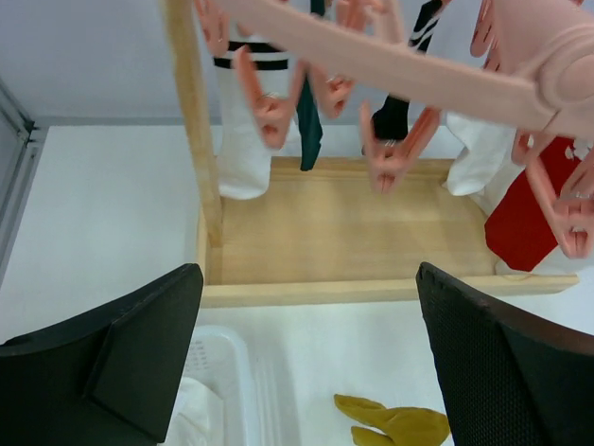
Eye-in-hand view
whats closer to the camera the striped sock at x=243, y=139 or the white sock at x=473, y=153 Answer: striped sock
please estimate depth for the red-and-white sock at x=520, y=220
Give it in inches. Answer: 16.3
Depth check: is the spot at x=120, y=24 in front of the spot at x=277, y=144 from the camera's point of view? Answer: no
